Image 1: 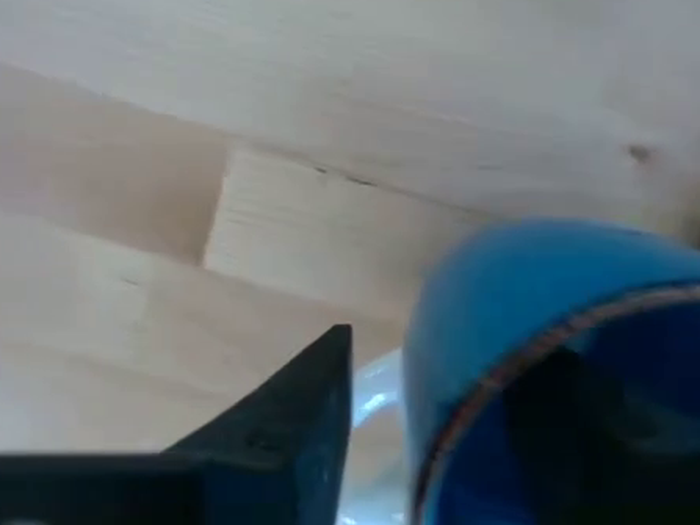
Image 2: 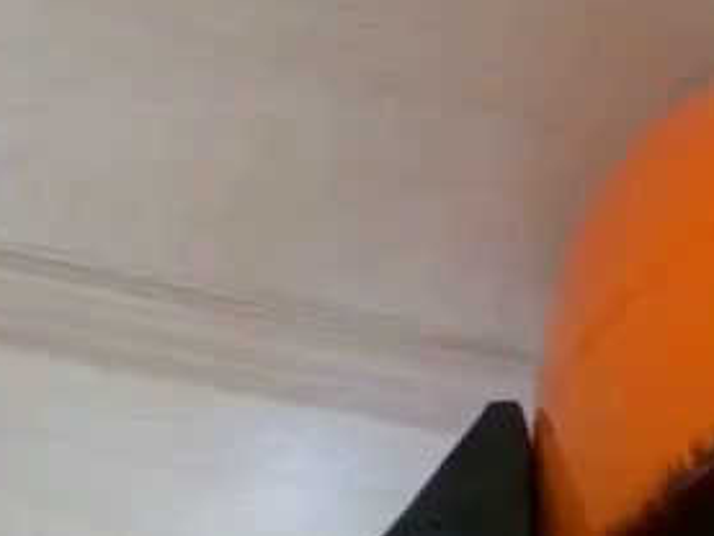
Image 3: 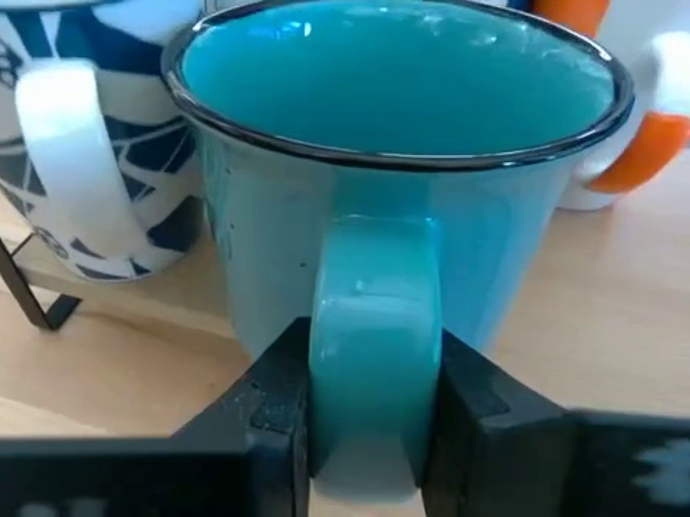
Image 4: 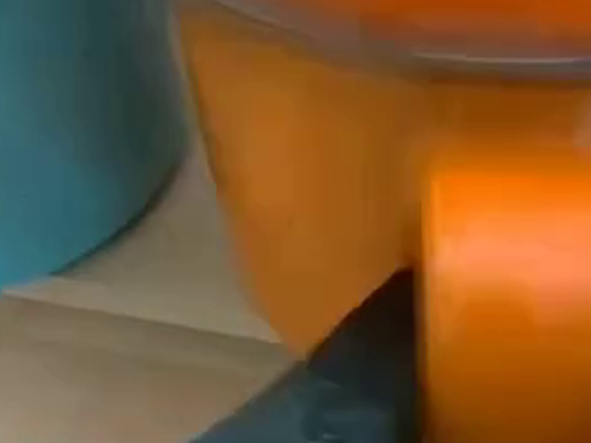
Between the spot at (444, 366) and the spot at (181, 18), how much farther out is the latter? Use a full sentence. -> Measured from the camera, the spot at (181, 18) sits behind the spot at (444, 366) by 1.2 inches.
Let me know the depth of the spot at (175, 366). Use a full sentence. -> The spot at (175, 366) is at a depth of 8.5 inches.
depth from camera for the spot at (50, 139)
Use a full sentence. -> The spot at (50, 139) has a depth from the camera of 6.0 inches.
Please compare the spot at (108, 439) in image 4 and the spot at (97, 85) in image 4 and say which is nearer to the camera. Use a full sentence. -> Between the spot at (108, 439) in image 4 and the spot at (97, 85) in image 4, the lens is nearest to the spot at (97, 85) in image 4.
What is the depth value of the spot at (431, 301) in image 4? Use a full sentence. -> The z-distance from the camera to the spot at (431, 301) in image 4 is 2.9 inches.
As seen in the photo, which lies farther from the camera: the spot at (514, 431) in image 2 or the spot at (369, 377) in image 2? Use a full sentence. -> Measured from the camera, the farther of the spot at (514, 431) in image 2 and the spot at (369, 377) in image 2 is the spot at (369, 377) in image 2.
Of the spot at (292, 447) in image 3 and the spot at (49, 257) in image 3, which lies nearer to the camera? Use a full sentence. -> In the comparison between the spot at (292, 447) in image 3 and the spot at (49, 257) in image 3, the closer to the camera is the spot at (292, 447) in image 3.
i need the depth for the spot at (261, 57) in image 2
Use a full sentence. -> The depth at the spot at (261, 57) in image 2 is 5.7 inches.
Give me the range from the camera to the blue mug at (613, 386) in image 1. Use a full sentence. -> From the look of it, the blue mug at (613, 386) in image 1 is 2.9 inches from the camera.
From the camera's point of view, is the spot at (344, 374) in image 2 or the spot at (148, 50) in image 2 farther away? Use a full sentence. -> In terms of distance to the camera, between the spot at (148, 50) in image 2 and the spot at (344, 374) in image 2 the larger belongs to the spot at (344, 374) in image 2.
